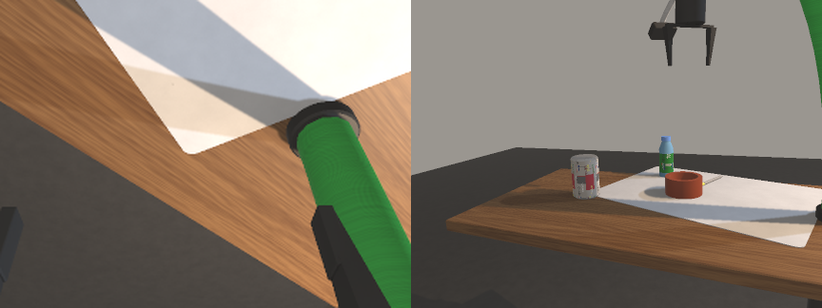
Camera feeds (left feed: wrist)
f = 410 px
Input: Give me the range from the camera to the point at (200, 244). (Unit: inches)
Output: 87.4
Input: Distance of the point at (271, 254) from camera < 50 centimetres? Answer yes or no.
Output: no
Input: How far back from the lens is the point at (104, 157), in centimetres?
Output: 57.6
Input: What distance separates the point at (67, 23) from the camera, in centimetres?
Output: 43.3
